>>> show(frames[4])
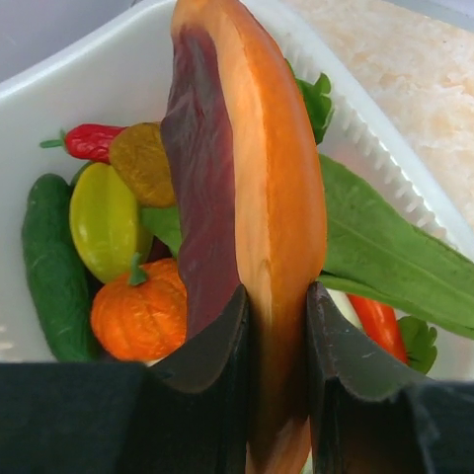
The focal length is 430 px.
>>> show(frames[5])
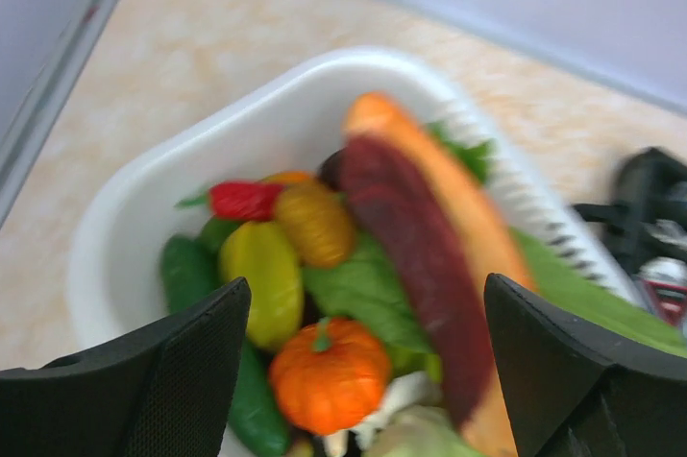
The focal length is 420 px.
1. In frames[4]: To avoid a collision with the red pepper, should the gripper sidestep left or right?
Right.
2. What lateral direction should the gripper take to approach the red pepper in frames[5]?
Left.
